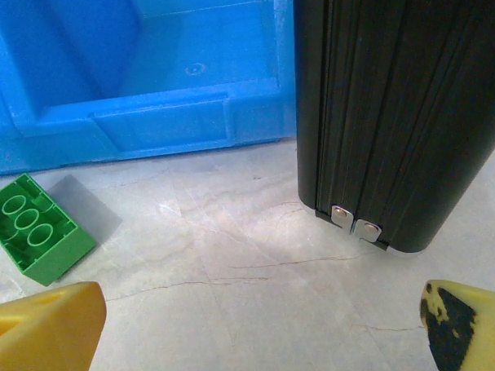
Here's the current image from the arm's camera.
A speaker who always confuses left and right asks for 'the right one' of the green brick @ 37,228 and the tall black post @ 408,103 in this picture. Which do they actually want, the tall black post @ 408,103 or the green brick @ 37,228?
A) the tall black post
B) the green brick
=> B
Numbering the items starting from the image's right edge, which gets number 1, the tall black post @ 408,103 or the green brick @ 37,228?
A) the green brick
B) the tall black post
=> B
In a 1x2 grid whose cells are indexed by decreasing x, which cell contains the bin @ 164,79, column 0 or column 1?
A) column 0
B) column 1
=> B
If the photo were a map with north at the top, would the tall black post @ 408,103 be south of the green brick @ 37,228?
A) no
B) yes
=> A
